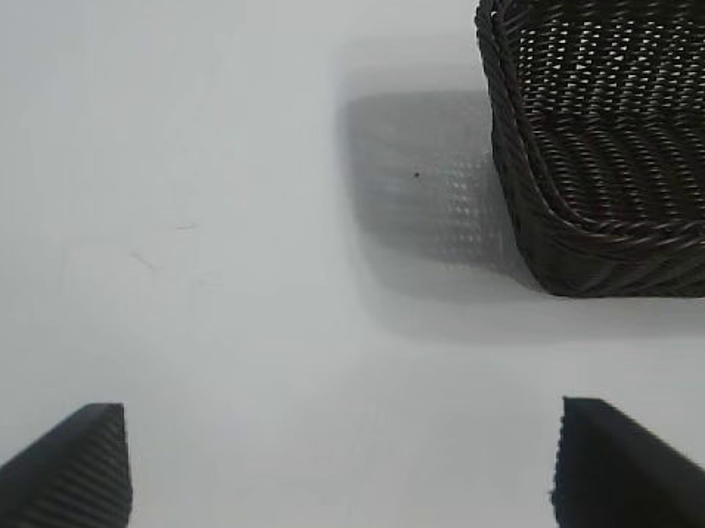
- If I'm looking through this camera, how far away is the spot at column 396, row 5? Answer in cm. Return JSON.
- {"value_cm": 61.0}
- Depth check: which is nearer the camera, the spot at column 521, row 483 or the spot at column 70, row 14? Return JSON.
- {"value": "spot at column 521, row 483"}
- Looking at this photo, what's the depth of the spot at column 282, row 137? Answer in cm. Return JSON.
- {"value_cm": 50.9}
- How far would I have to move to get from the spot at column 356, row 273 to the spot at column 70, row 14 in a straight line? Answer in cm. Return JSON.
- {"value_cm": 32.1}
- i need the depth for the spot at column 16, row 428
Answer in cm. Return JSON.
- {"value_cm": 37.1}
